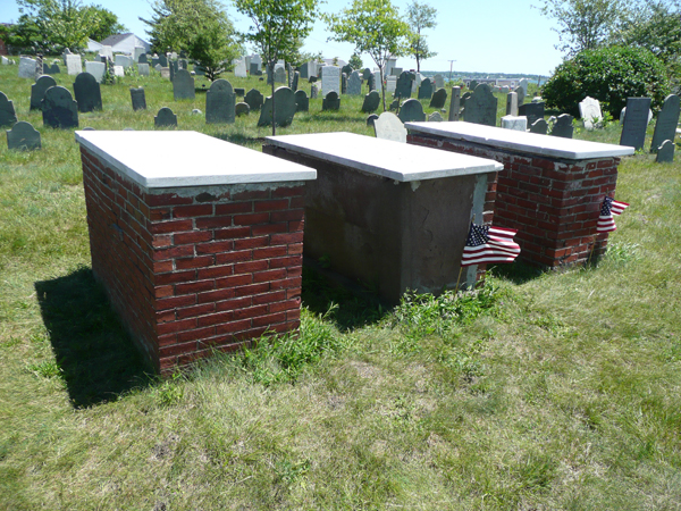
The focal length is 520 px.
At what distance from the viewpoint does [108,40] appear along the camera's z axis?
228ft

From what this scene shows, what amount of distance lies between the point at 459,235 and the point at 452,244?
9 cm

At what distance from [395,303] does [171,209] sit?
6.62 feet

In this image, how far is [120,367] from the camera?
347cm

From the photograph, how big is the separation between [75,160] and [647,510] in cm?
937

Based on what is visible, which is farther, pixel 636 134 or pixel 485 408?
pixel 636 134

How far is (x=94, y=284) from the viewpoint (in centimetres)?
478

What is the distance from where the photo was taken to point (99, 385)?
3273 mm

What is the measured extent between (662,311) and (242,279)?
139 inches

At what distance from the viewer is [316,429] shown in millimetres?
2877

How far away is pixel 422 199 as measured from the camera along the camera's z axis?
396 centimetres

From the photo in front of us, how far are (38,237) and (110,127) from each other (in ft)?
23.8

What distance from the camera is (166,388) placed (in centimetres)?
309

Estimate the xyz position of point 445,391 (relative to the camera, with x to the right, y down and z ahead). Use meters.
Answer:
(0.66, 0.85, 3.30)

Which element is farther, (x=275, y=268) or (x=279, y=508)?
(x=275, y=268)

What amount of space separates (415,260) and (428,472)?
184cm

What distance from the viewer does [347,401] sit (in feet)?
10.3

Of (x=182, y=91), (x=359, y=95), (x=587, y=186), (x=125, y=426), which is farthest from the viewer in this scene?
(x=359, y=95)

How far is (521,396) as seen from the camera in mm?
3277

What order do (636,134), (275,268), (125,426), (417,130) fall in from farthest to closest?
(636,134), (417,130), (275,268), (125,426)

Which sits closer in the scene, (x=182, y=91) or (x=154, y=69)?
(x=182, y=91)

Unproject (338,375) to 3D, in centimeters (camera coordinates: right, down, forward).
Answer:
(-1, 77, 337)

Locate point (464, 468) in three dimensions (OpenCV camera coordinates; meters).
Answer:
(0.63, 1.08, 2.66)
